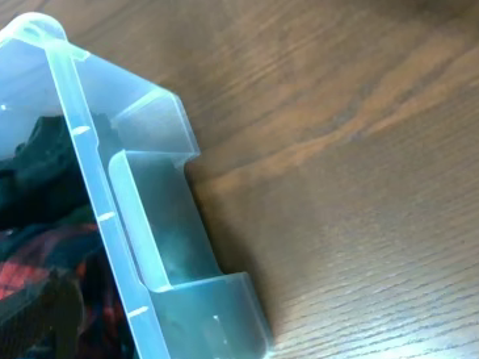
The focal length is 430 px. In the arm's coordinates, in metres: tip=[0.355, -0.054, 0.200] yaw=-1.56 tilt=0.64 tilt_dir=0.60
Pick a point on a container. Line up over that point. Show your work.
Container: at (32, 78)
Where the gripper would land: (412, 229)
Gap right in the picture ~ -0.218 m
Gap up in the picture ~ 0.096 m
Picture right, in the arm's axes = (cos(yaw), sin(yaw)) = (cos(-1.56), sin(-1.56)) = (0.011, -1.000)
Picture up, in the arm's axes = (-sin(yaw), cos(yaw)) = (1.000, 0.011)
Move = gap right * picture right + gap up * picture up = -0.218 * (0.011, -1.000) + 0.096 * (1.000, 0.011) = (0.094, 0.219) m
New position = tip + move = (0.355, -0.054) + (0.094, 0.219) = (0.449, 0.165) m
Distance to move = sqrt(0.094**2 + 0.219**2) = 0.238 m
Lined up before the move (within 0.02 m)? 0.238 >= 0.02, so no
